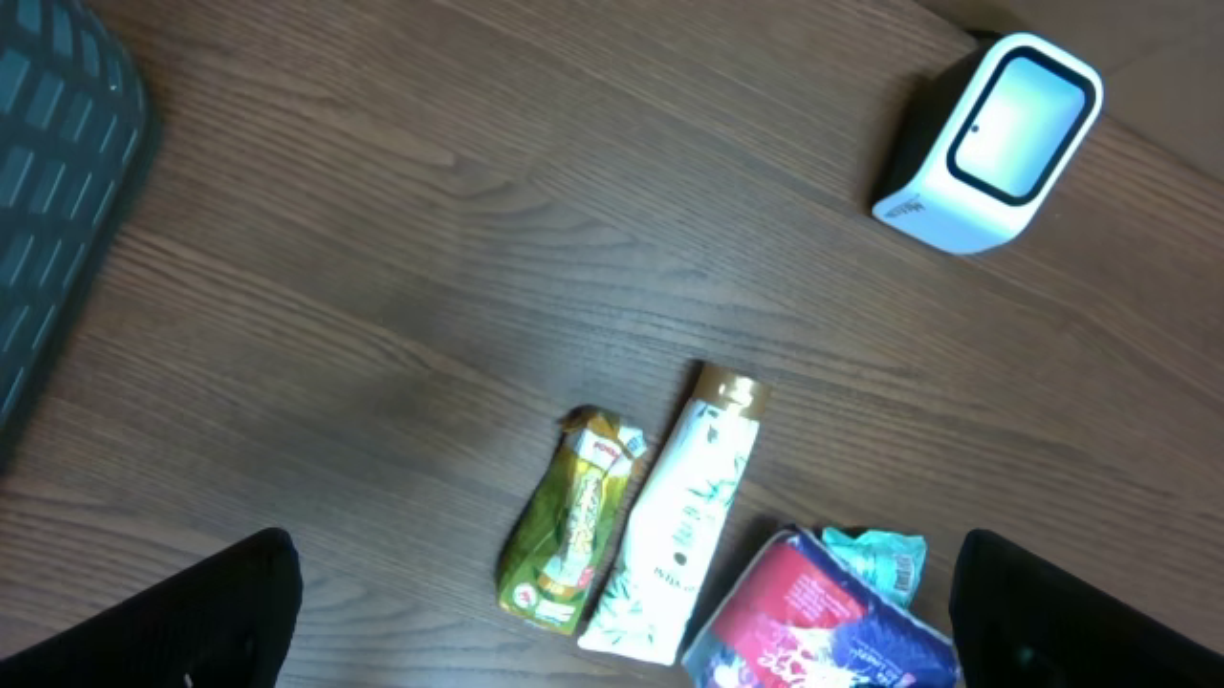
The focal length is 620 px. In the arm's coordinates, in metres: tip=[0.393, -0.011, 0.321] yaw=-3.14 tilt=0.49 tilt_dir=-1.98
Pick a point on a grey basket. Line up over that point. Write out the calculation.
Grey basket: pixel (73, 106)
Going straight down, the gripper lands at: (511, 388)
Error right in the image ≈ -0.208 m
Error up in the image ≈ 0.140 m
Image right, in the arm's axes = (cos(yaw), sin(yaw)) = (cos(-3.14), sin(-3.14)) = (-1.000, -0.002)
Image up, in the arm's axes = (-sin(yaw), cos(yaw)) = (0.002, -1.000)
Move = error right × image right + error up × image up = -0.208 × (-1.000, -0.002) + 0.140 × (0.002, -1.000) = (0.208, -0.140) m
Target = tip + move = (0.393, -0.011) + (0.208, -0.140) = (0.601, -0.151) m
Distance to move = √(0.208² + (-0.140)²) = 0.251 m
Lined up to begin with (within 0.02 m)? 0.251 ≥ 0.02, so no
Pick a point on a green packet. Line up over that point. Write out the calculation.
Green packet: pixel (555, 547)
Going straight down, the gripper lands at: (511, 388)
Error right in the image ≈ 0.026 m
Error up in the image ≈ -0.095 m
Image right, in the arm's axes = (cos(yaw), sin(yaw)) = (cos(-3.14), sin(-3.14)) = (-1.000, -0.002)
Image up, in the arm's axes = (-sin(yaw), cos(yaw)) = (0.002, -1.000)
Move = error right × image right + error up × image up = 0.026 × (-1.000, -0.002) + (-0.095) × (0.002, -1.000) = (-0.026, 0.095) m
Target = tip + move = (0.393, -0.011) + (-0.026, 0.095) = (0.367, 0.084) m
Distance to move = √((-0.026)² + 0.095²) = 0.098 m
Lined up to begin with (within 0.02 m)? 0.098 ≥ 0.02, so no
